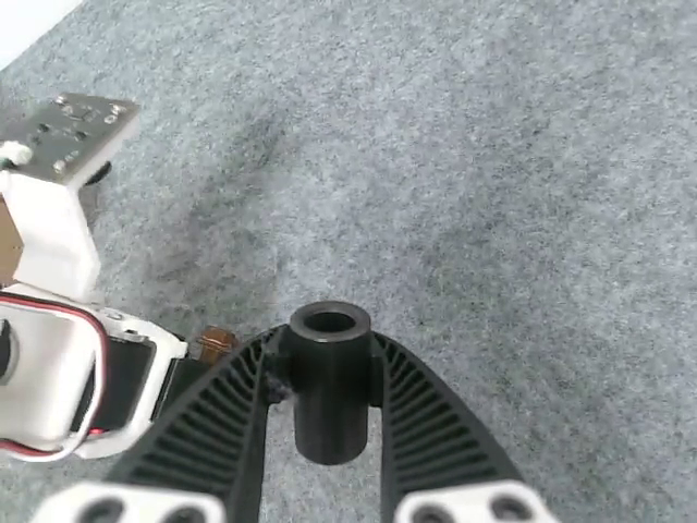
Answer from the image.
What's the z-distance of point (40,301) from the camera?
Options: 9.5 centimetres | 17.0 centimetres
17.0 centimetres
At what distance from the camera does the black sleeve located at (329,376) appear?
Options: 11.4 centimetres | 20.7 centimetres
11.4 centimetres
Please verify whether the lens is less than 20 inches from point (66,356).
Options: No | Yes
Yes
